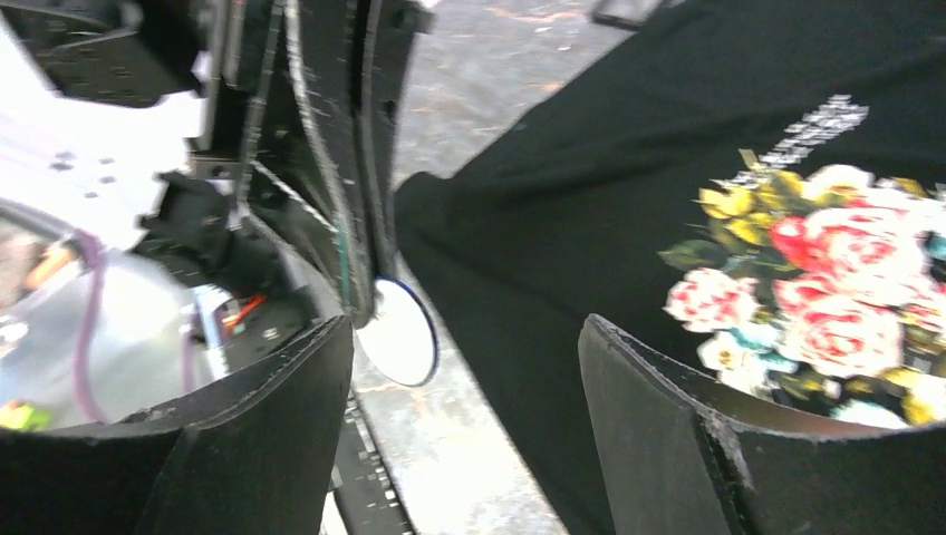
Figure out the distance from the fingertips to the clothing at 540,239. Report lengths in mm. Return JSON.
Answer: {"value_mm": 286}
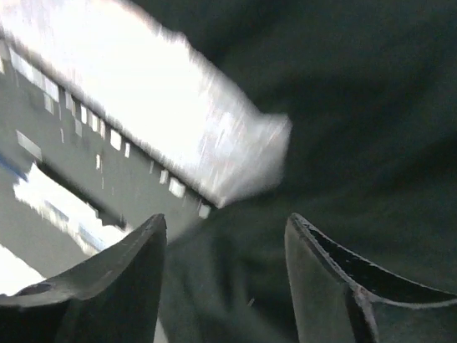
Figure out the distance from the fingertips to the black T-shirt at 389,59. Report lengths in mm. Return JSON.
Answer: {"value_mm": 95}
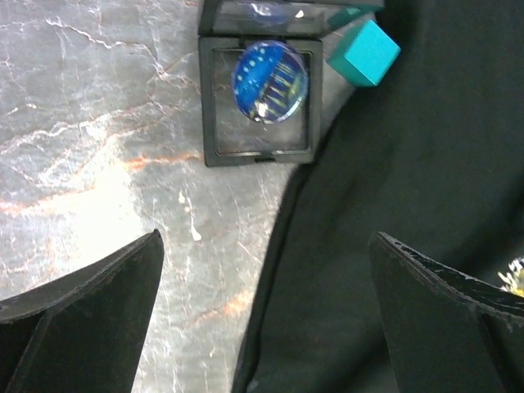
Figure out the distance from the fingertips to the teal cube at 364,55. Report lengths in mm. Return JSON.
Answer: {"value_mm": 117}
